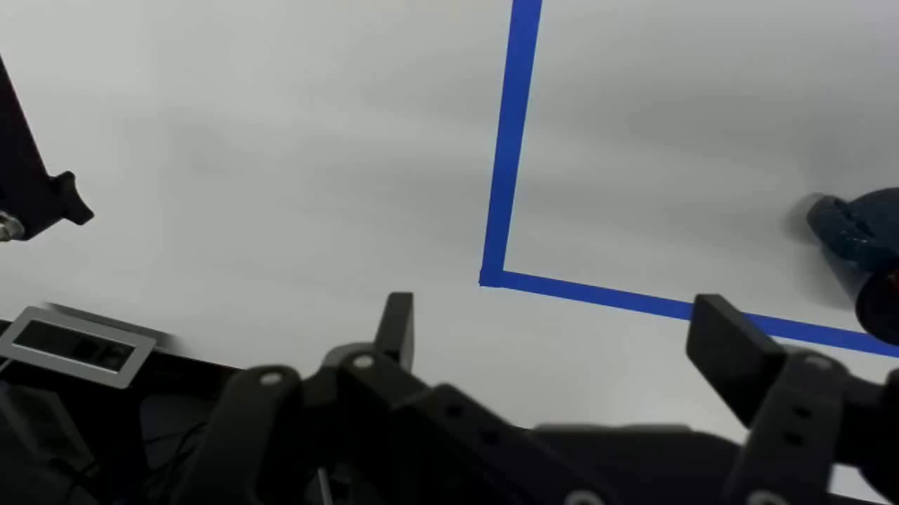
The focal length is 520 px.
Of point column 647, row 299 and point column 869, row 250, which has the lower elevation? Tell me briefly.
The one that's lower is point column 647, row 299.
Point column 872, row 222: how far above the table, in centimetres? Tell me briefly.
Point column 872, row 222 is 4.2 centimeters above the table.
